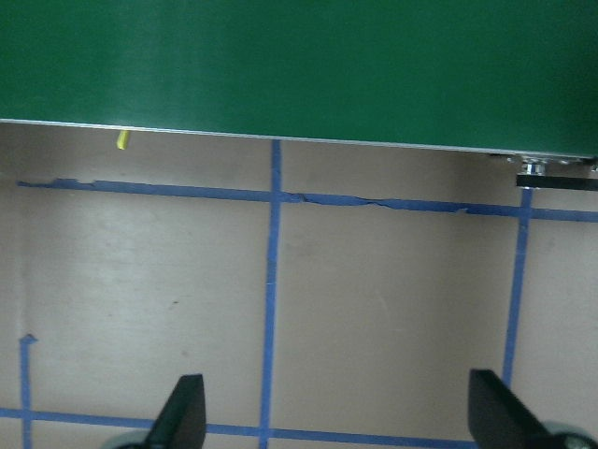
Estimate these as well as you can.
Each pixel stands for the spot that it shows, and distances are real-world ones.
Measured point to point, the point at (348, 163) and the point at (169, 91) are 7 in apart.
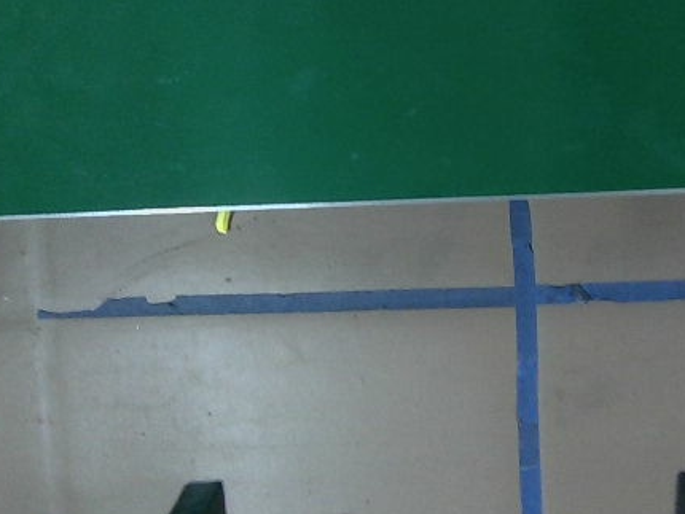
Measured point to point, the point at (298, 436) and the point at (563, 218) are 7 in apart.
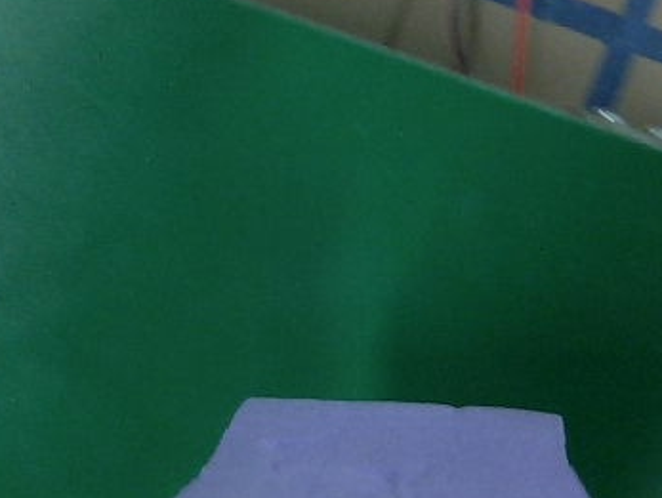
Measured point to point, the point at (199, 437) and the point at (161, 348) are 1 in apart.
